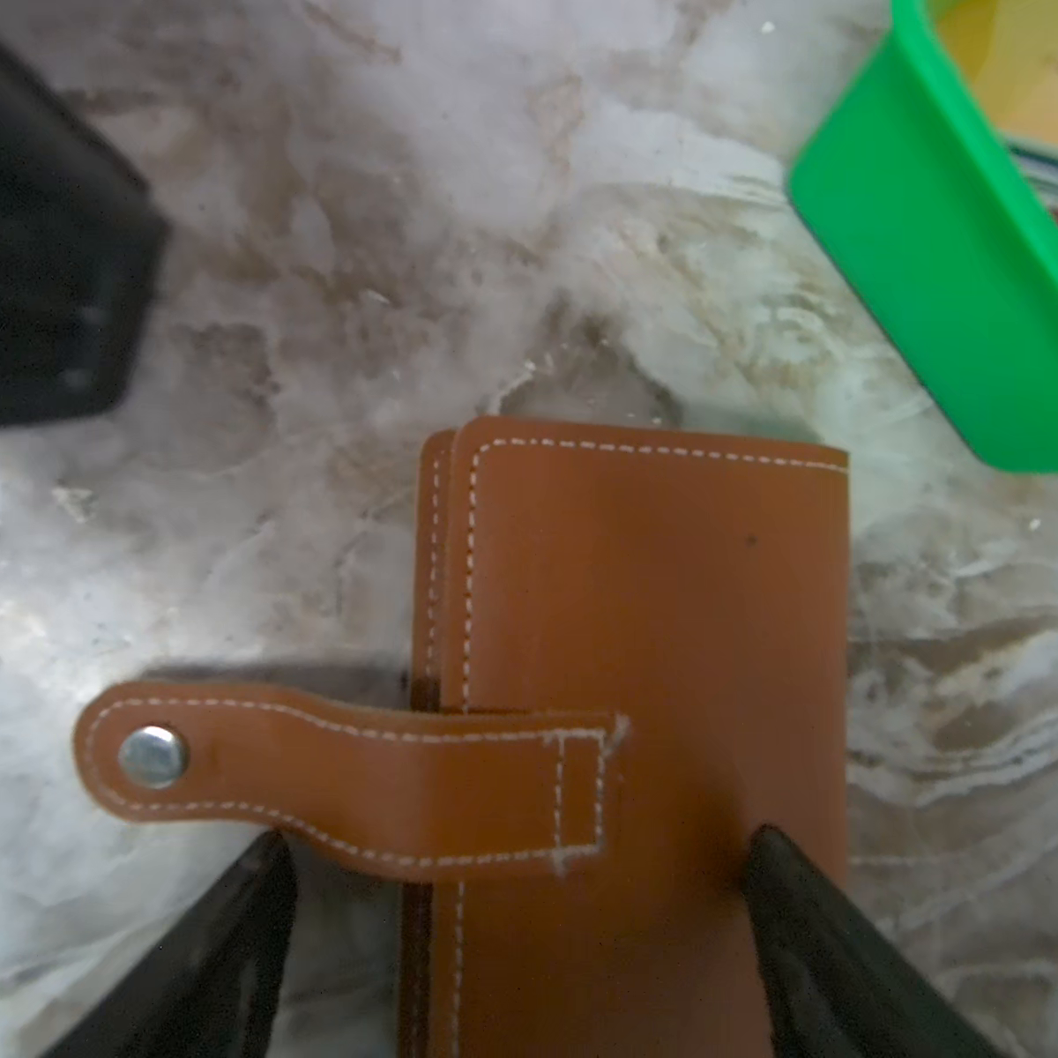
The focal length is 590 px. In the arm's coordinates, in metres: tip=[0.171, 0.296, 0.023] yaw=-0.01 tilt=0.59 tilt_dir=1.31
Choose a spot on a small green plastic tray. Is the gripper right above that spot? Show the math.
Small green plastic tray: pixel (927, 218)
Going straight down, the gripper lands at: (527, 864)
Offset right in the image ≈ 0.065 m
Offset up in the image ≈ 0.100 m
Image right, in the arm's axes = (cos(yaw), sin(yaw)) = (cos(-0.01), sin(-0.01)) = (1.000, -0.010)
Image up, in the arm's axes = (-sin(yaw), cos(yaw)) = (0.010, 1.000)
Move = offset right · image right + offset up · image up = 0.065 · (1.000, -0.010) + 0.100 · (0.010, 1.000) = (0.066, 0.099) m
New position = tip + move = (0.171, 0.296) + (0.066, 0.099) = (0.237, 0.395) m
Length of the move = √(0.066² + 0.099²) = 0.119 m
Lined up (within 0.02 m)? 0.119 ≥ 0.02, so no
